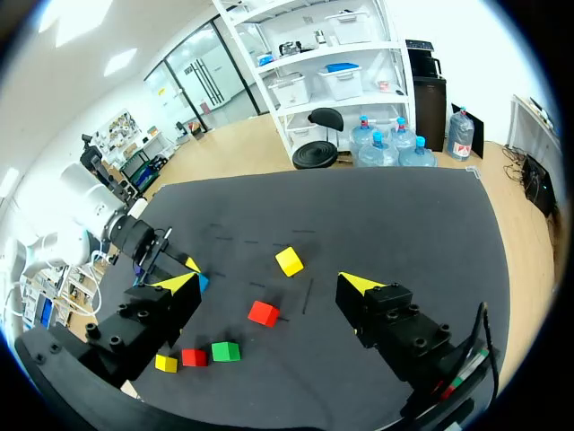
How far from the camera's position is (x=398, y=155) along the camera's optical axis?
91.4cm

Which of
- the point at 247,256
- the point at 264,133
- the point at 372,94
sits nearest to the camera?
the point at 247,256

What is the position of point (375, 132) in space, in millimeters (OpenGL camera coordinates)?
(579, 437, -910)

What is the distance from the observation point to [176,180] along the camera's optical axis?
9.403ft

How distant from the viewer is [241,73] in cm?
279.2

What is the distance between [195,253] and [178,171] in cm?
319.9

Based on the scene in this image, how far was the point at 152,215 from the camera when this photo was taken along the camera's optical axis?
650 millimetres

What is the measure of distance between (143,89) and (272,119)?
3846 mm

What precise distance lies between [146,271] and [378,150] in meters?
1.166

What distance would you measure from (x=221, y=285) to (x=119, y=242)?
20.9cm

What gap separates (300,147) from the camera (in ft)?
4.226

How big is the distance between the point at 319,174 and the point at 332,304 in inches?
11.55

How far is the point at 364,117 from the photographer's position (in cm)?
107.6

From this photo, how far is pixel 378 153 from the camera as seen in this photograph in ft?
3.089

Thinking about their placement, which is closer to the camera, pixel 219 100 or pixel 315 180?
pixel 315 180

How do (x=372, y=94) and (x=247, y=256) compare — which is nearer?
(x=247, y=256)

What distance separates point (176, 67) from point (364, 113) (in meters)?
4.069

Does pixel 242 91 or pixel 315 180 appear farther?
pixel 242 91

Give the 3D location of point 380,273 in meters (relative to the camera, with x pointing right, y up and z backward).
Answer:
(0.157, -0.095, -0.236)

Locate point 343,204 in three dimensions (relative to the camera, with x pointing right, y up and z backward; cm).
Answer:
(13.5, 0.9, -34.9)

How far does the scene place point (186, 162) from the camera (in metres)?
3.217

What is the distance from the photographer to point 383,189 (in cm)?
33.1

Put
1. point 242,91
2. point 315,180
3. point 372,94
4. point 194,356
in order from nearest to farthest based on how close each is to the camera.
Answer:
point 194,356, point 315,180, point 372,94, point 242,91
